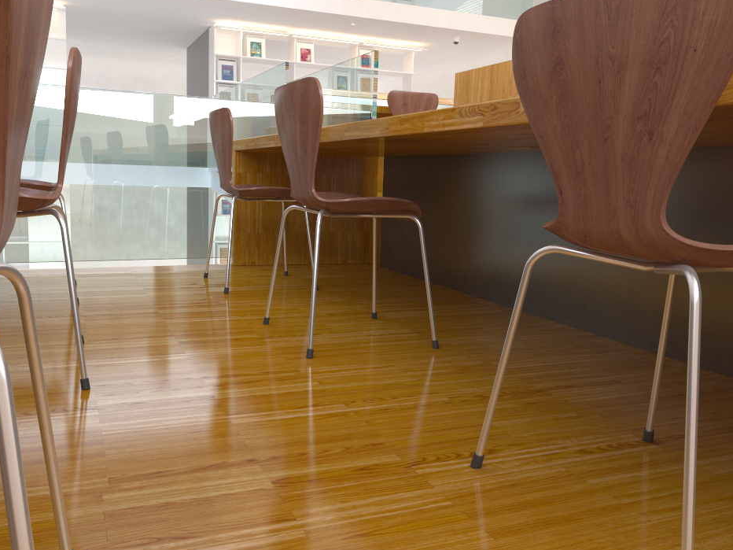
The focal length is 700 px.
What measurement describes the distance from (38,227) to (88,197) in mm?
247

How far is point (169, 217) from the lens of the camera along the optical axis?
3.28m

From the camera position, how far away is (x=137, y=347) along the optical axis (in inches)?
70.4

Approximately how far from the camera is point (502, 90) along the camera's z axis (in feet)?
9.68

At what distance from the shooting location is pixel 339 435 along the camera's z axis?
123cm

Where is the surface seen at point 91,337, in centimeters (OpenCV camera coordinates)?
(-74, 17, 188)

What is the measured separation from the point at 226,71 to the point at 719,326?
8.22m

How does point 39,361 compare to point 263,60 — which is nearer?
point 39,361

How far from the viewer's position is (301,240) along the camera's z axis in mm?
3527

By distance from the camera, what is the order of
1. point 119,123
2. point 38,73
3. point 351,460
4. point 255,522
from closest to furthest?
point 38,73 < point 255,522 < point 351,460 < point 119,123

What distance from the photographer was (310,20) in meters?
8.55

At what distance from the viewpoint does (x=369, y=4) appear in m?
8.33

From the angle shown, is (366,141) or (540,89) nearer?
(540,89)

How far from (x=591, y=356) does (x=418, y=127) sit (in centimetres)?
78

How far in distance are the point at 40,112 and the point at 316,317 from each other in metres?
1.65

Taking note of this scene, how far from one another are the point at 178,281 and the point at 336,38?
7.18 meters

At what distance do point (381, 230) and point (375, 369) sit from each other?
6.64 ft

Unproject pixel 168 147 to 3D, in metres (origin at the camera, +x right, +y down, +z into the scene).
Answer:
(-0.92, -0.59, 3.24)

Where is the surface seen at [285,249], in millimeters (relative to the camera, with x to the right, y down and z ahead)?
(-362, -115, 3096)

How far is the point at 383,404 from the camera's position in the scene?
1.41 m

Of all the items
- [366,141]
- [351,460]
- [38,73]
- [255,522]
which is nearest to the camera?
[38,73]

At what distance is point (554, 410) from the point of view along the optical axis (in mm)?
1414
